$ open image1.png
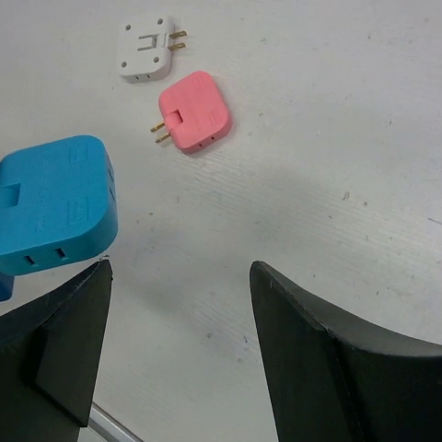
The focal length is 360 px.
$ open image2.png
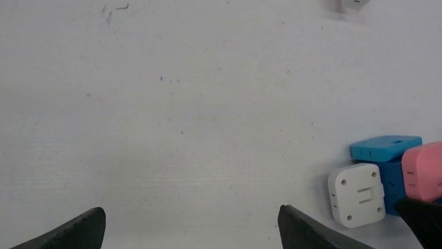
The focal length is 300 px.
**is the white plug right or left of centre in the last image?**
right

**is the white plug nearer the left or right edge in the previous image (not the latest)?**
left

